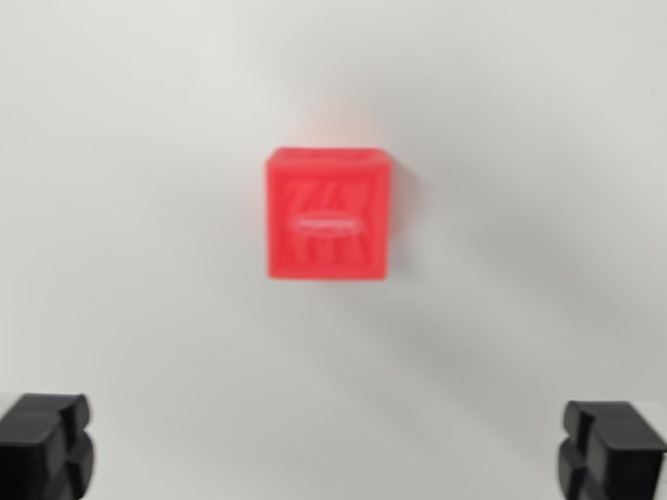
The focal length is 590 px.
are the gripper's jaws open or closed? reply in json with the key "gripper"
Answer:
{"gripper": "open"}
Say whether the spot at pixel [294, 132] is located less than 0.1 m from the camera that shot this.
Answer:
no
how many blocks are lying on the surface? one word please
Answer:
one
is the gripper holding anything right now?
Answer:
no, it's empty
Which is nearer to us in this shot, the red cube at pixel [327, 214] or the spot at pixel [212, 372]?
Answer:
the red cube at pixel [327, 214]
